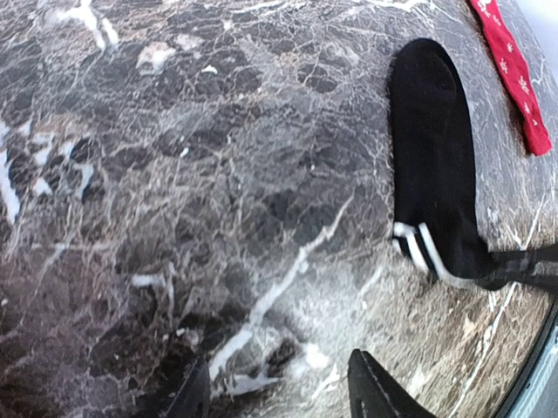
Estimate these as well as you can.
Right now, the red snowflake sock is 337 millimetres from the gripper tips.
